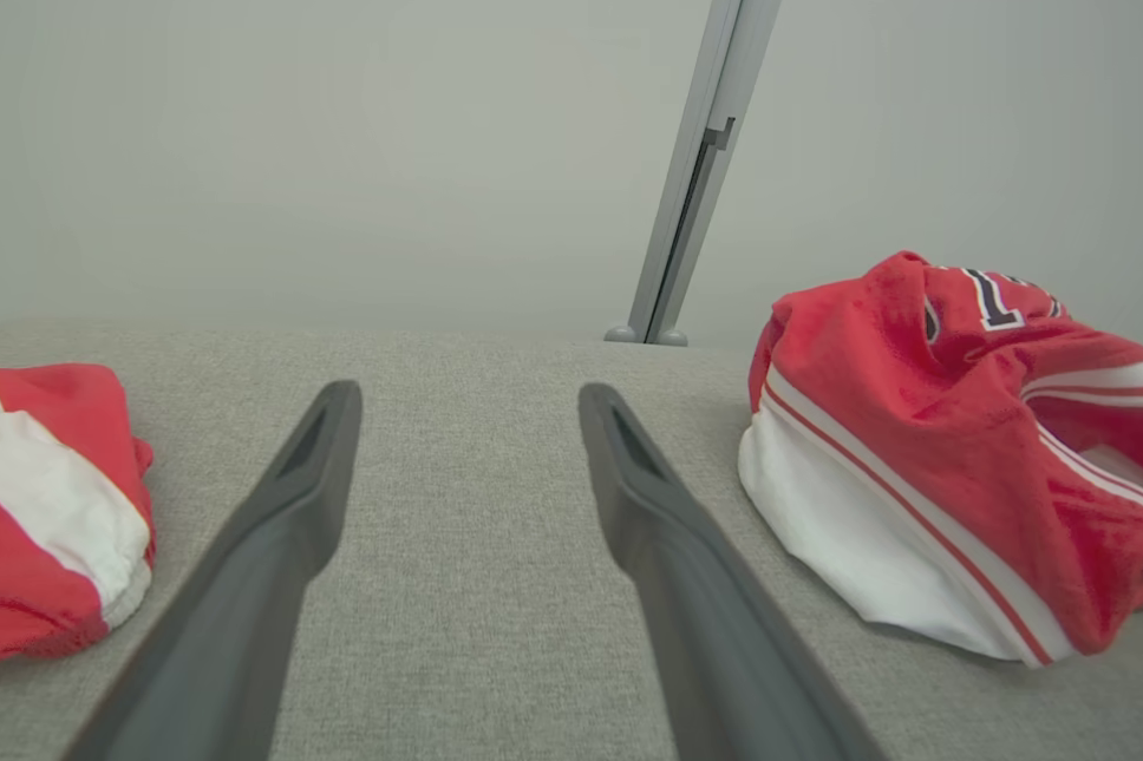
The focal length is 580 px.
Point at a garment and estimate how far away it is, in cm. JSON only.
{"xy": [991, 470], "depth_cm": 20.5}
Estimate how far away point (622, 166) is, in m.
0.666
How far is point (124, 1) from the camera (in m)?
0.560
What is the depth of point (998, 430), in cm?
20.4
